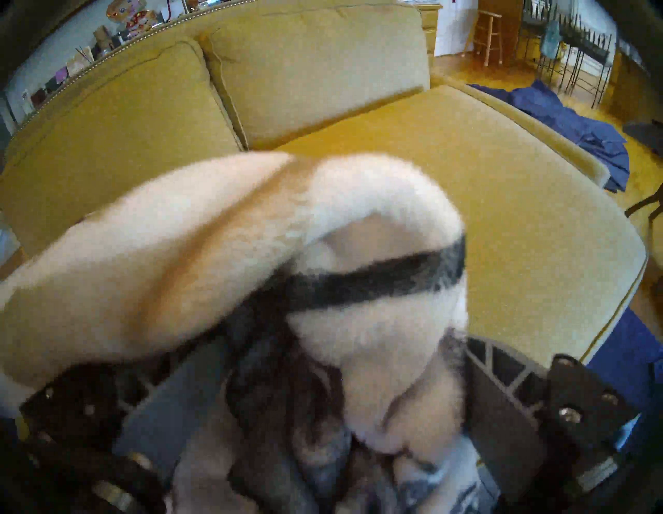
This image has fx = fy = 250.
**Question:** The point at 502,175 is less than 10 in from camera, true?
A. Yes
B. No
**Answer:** B

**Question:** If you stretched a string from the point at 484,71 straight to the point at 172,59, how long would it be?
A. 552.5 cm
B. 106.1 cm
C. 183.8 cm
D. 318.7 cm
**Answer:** D

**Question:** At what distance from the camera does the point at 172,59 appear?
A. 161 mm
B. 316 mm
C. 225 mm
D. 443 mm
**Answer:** D

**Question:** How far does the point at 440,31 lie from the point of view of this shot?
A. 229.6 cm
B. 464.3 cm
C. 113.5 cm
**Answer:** A

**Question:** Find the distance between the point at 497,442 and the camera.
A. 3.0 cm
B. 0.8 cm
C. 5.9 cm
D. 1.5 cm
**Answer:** C

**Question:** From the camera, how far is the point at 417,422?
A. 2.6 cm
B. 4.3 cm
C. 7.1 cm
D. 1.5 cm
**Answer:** C

